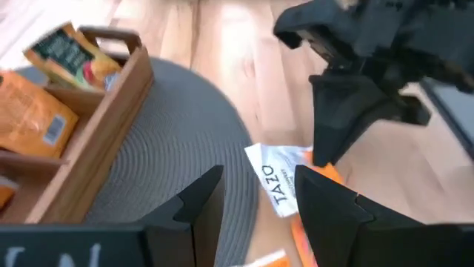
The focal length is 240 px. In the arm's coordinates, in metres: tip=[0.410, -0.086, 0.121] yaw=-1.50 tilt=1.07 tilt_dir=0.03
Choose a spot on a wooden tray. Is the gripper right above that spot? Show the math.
Wooden tray: at (61, 182)
Going straight down, the gripper lands at: (241, 253)
Error right in the picture: about -0.135 m
Error up in the picture: about 0.031 m
Picture right, in the arm's axes = (cos(yaw), sin(yaw)) = (cos(-1.50), sin(-1.50)) = (0.071, -0.997)
Picture up, in the arm's axes = (-sin(yaw), cos(yaw)) = (0.997, 0.071)
Move = error right * picture right + error up * picture up = -0.135 * (0.071, -0.997) + 0.031 * (0.997, 0.071) = (0.021, 0.137) m
New position = tip + move = (0.410, -0.086) + (0.021, 0.137) = (0.431, 0.051) m
Length of the move = sqrt(0.021^2 + 0.137^2) = 0.139 m
Lined up (within 0.02 m)? 0.139 >= 0.02, so no
